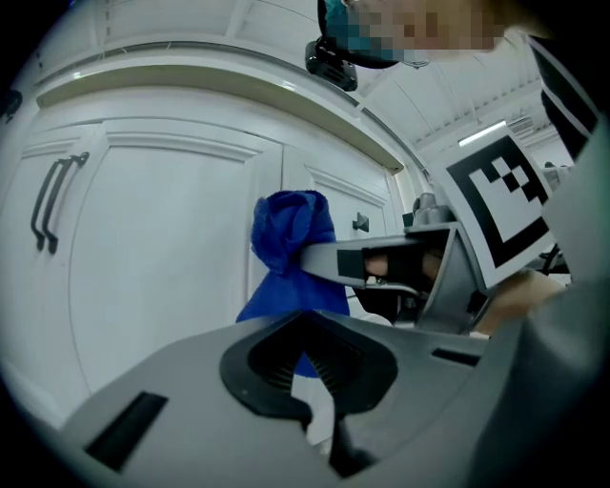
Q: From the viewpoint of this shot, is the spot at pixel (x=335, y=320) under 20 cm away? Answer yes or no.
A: Yes.
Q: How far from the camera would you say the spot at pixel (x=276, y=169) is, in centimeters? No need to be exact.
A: Roughly 18 cm.
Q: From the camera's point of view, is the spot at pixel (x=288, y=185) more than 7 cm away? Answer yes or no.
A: Yes.
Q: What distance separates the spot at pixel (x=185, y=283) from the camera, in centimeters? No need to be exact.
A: Roughly 11 cm.
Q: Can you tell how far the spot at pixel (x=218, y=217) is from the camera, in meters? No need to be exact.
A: Roughly 0.14 m.
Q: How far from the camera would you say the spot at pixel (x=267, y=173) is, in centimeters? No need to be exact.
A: Roughly 17 cm.
